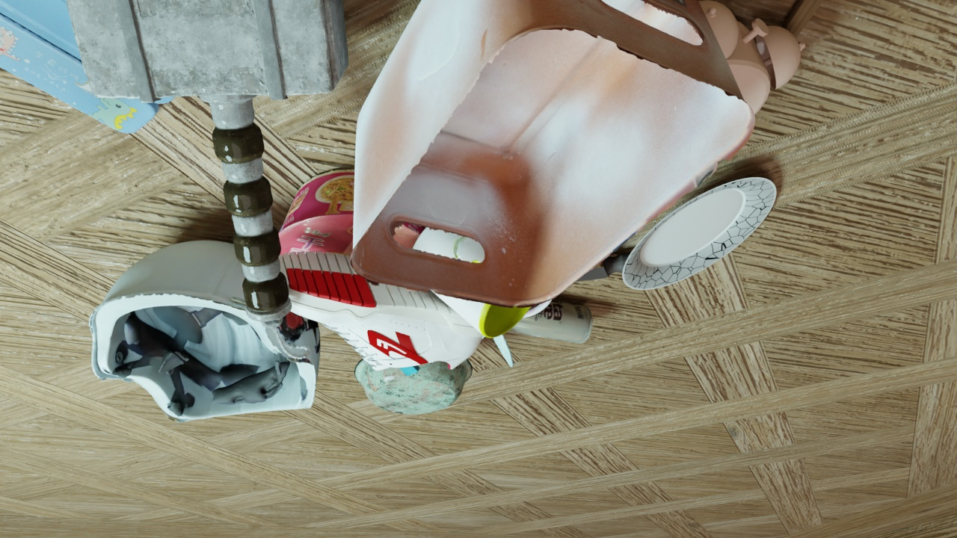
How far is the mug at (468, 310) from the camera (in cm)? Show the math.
Endpoints: (427, 227), (507, 331)
Physical size ≈ 12.9 cm
Apparent size = sqrt((507 - 427)^2 + (331 - 227)^2) = 131 px
Focal length ≈ 690 px
Distance = focal length * physical size / apparent size = 690 * 12.9 / 131 = 67.9 cm
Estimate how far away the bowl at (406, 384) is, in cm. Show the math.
Endpoints: (354, 375), (470, 375)
Physical size ≈ 15.4 cm
Apparent size = 470 - 354 = 116 px
Distance = focal length * physical size / apparent size = 690 * 15.4 / 116 = 91.6 cm
